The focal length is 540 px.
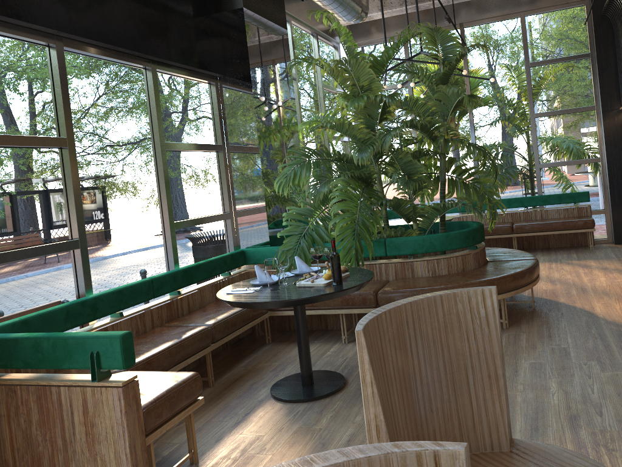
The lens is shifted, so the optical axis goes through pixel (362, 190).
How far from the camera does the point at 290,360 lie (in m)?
4.44

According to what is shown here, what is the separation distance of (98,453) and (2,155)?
191 centimetres

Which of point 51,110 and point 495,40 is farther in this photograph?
point 495,40

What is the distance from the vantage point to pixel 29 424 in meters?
2.60

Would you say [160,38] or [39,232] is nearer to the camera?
[39,232]

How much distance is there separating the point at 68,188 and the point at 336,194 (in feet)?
7.23

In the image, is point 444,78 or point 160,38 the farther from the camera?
point 444,78

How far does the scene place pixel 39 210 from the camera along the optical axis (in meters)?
3.50

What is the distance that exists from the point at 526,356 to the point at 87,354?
9.54ft

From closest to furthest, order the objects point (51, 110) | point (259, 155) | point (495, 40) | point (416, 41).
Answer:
point (51, 110) < point (259, 155) < point (416, 41) < point (495, 40)

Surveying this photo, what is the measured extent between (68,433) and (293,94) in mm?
4536

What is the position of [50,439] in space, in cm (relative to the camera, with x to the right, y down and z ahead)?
(-149, 119, 257)

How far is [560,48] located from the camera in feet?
28.0

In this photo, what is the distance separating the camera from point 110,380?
2477 millimetres

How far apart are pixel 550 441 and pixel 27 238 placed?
329 centimetres

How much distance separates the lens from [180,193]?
4.90 m

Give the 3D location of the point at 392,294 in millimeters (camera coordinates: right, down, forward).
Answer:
(250, 867, 4516)

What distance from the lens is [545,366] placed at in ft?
12.2

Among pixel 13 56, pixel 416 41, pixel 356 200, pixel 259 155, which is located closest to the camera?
pixel 13 56

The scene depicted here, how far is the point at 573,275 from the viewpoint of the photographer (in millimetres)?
6452

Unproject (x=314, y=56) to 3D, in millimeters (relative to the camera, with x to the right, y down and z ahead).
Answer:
(-742, -2074, 8388)

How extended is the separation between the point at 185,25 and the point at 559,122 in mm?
6000

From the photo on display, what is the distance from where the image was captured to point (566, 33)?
27.8ft
